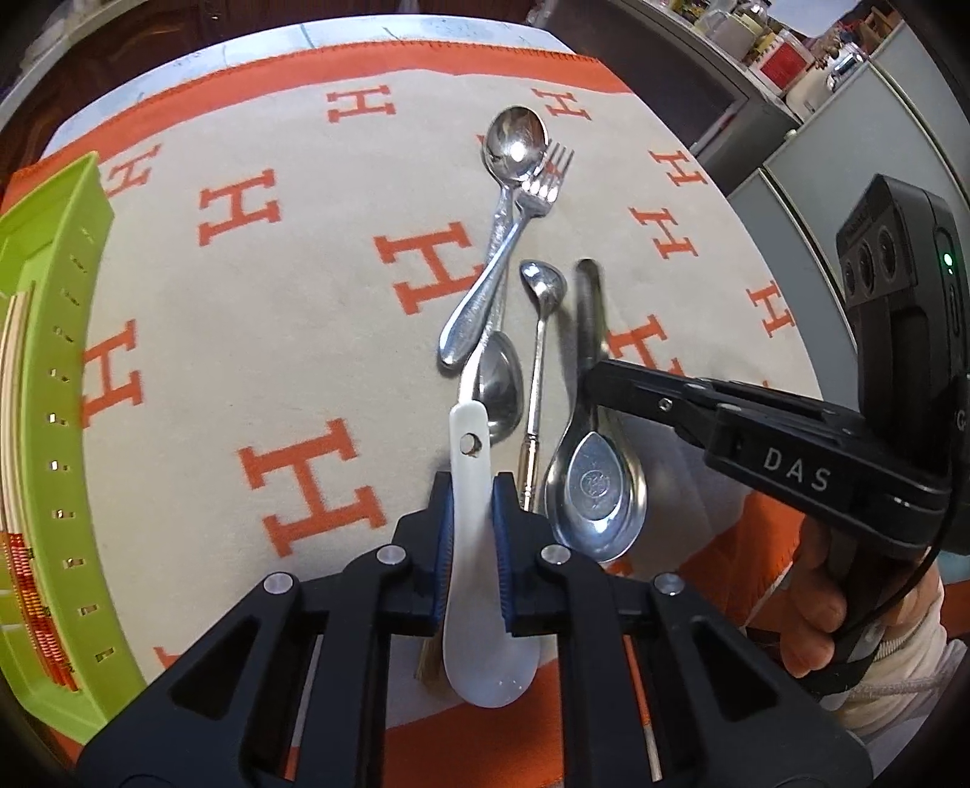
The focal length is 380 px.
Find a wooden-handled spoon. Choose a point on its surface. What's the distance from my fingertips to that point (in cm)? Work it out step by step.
Where the fingertips would meet: at (474, 479), depth ≈ 13.1 cm
Wooden-handled spoon: at (499, 382), depth ≈ 15.5 cm
Ahead = object depth - fingertip depth = 15.5 - 13.1 = 2.4 cm
Right of the fingertips ≈ 1.0 cm
Down from the fingertips ≈ -3.4 cm
Distance = sqrt(ahead^2 + right^2 + down^2) = sqrt(2.4^2 + 1.0^2 + (-3.4)^2) = 4.3 cm
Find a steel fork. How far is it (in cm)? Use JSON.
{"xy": [534, 194], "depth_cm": 19.7}
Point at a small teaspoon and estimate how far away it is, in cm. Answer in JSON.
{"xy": [543, 282], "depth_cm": 17.8}
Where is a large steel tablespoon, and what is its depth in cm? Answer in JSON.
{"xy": [516, 146], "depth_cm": 19.1}
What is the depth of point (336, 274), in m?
0.155
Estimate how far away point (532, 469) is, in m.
0.150
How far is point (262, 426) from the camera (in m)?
0.129
